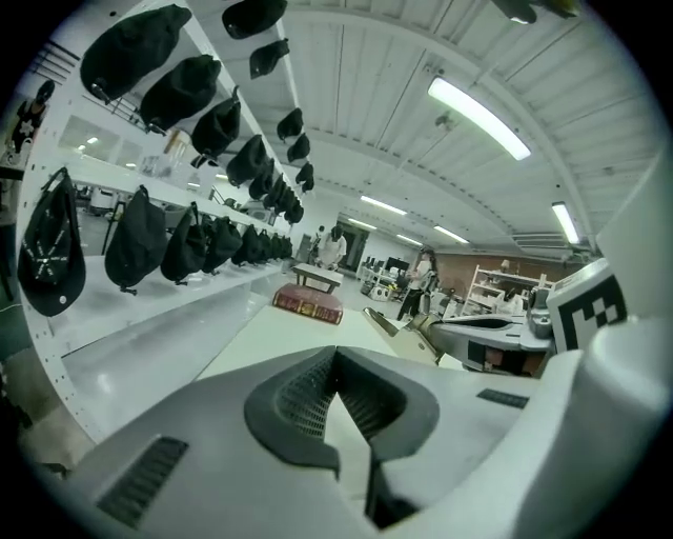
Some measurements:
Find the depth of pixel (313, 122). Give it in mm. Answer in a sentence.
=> In this image, the depth of pixel (313, 122) is roughly 2005 millimeters.
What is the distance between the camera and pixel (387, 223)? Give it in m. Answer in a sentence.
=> Pixel (387, 223) lies at roughly 4.65 meters from the camera.
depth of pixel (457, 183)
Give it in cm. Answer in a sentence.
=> Along the camera's viewing axis, pixel (457, 183) is 225 centimeters out.
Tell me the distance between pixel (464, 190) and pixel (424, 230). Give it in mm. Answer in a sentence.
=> In the real scene, pixel (464, 190) and pixel (424, 230) are separated by 2280 millimeters, point to point.
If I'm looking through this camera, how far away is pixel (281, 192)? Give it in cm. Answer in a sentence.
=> Pixel (281, 192) sits 103 centimeters from the camera.
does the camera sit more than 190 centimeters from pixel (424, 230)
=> Yes.
